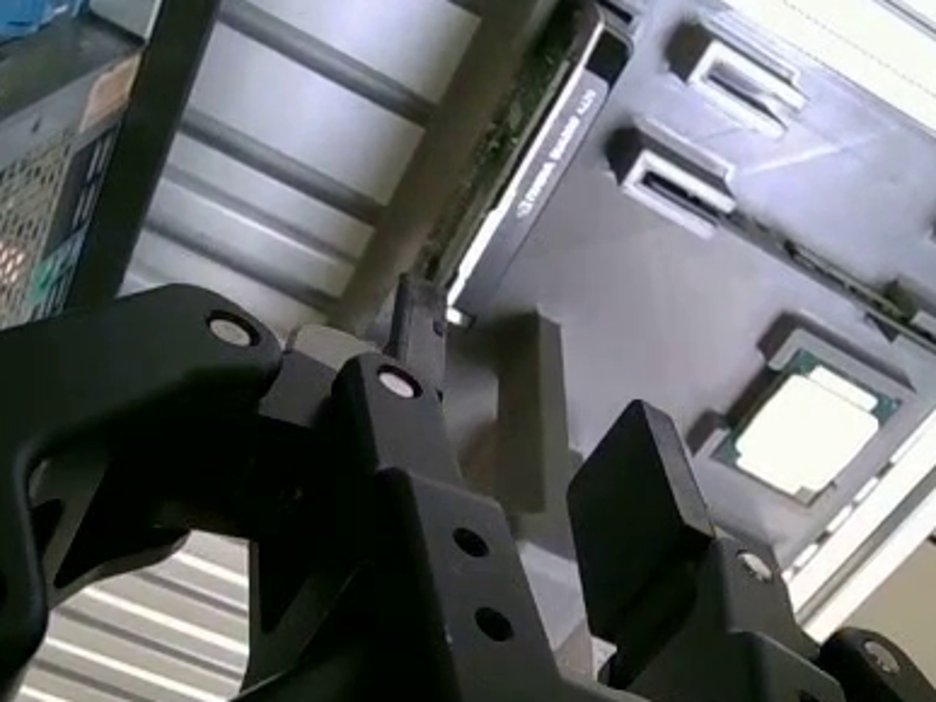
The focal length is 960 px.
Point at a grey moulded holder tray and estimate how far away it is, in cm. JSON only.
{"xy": [639, 175], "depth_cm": 29.3}
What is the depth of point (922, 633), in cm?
159.3
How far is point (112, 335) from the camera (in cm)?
9.3
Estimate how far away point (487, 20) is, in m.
0.295
